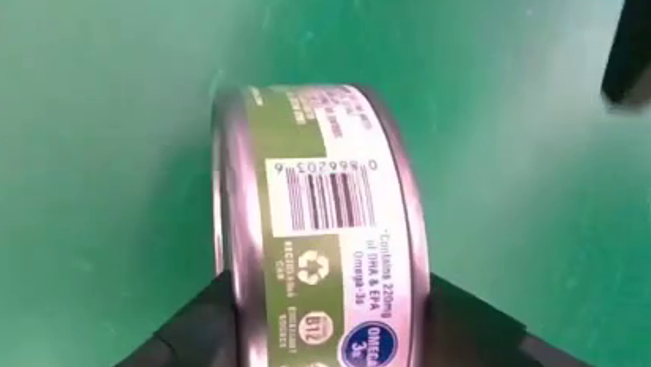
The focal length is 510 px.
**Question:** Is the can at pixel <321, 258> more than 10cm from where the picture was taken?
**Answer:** no

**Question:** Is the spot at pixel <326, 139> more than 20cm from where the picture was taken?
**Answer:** no

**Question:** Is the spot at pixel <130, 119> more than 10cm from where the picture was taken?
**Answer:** yes

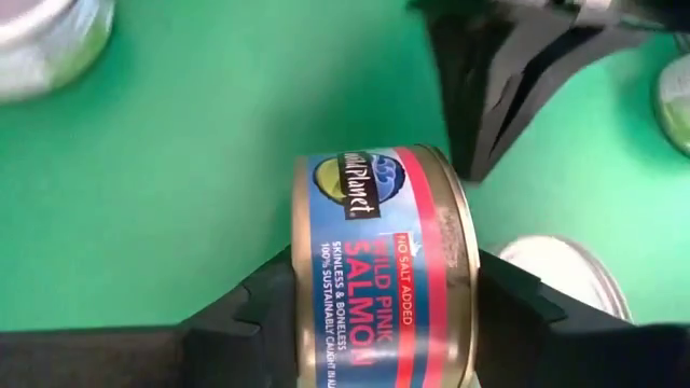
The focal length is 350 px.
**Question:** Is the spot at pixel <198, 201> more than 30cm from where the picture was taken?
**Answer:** no

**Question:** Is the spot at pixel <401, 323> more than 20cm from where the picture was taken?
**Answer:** no

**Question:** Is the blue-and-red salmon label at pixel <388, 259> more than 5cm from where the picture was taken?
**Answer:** yes

